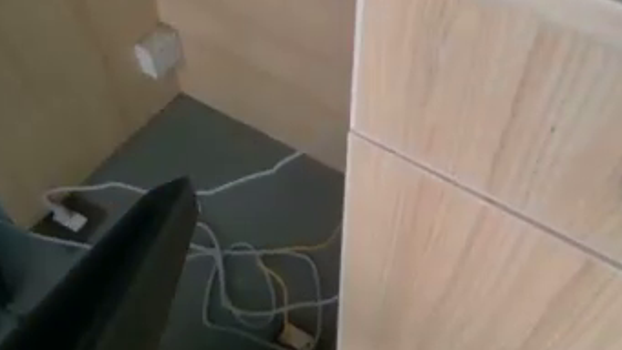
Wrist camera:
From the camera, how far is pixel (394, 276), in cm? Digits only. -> 48.3
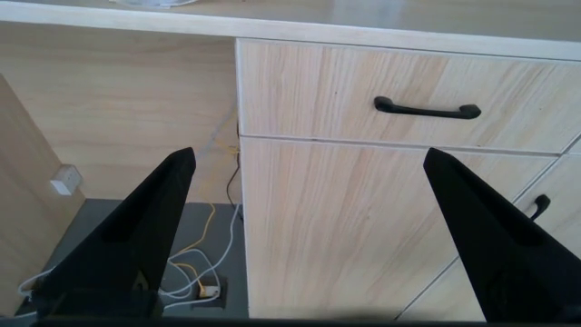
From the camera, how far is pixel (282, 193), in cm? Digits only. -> 49.1
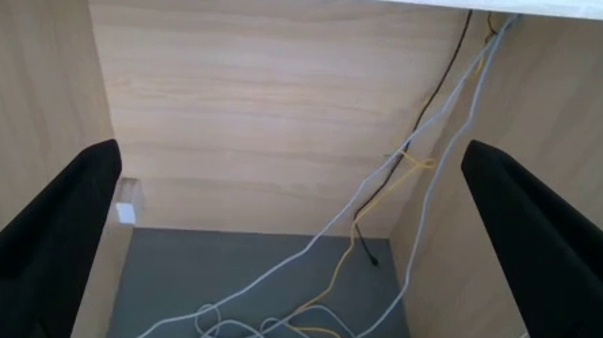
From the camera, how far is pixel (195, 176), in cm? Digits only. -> 103.0
